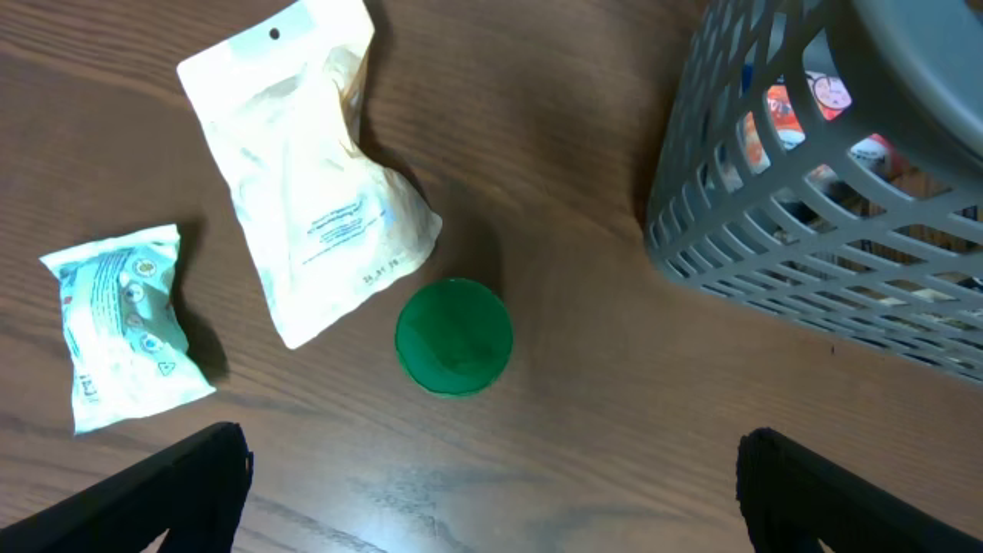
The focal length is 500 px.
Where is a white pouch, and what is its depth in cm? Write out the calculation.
Pixel: (139, 378)
Edges: (105, 240), (146, 415)
Size in the image = sqrt((146 - 105)^2 + (415 - 240)^2) = 180 px
Actual size ≈ 11.6 cm
Depth = focal length * actual size / size in the image = 500 * 11.6 / 180 = 32.2 cm
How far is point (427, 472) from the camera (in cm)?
33.6
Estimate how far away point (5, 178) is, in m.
0.352
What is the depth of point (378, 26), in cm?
40.4
